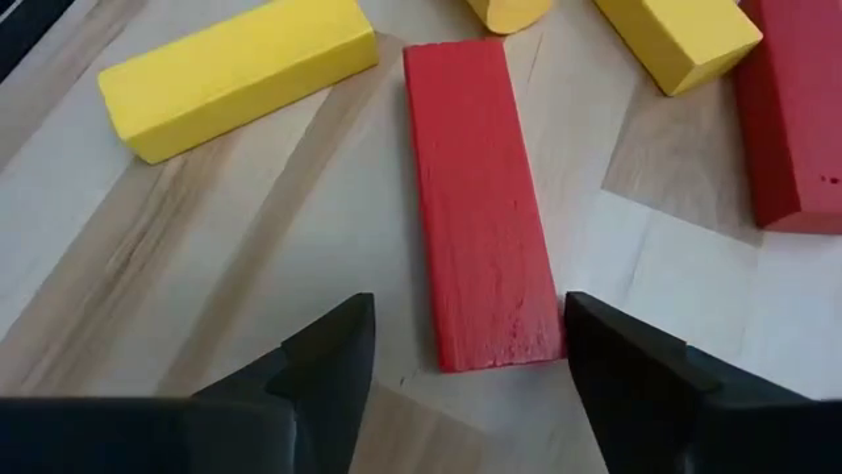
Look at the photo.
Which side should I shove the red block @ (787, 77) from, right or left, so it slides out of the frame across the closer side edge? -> Left.
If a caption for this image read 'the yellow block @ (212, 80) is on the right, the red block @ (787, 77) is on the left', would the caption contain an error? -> Yes.
